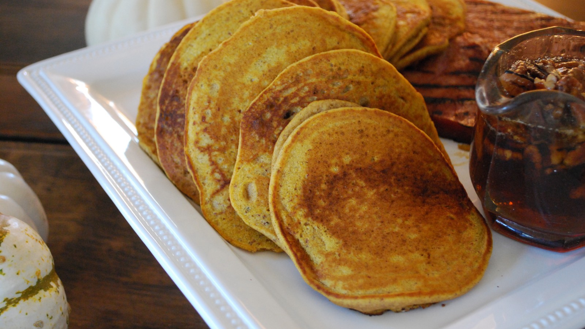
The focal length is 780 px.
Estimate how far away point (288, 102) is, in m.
0.334
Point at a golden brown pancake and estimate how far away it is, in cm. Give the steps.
Position in the image: (240, 88)
Opposite edges: (201, 208), (298, 6)
Size in the image = √((298 - 201)² + (208 - 6)²) = 224 px
Physical size ≈ 10.0 cm
Distance from the camera = focal length · physical size / size in the image = 780 · 10.0 / 224 = 34.8 cm
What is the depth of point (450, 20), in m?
0.430
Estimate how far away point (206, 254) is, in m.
0.320
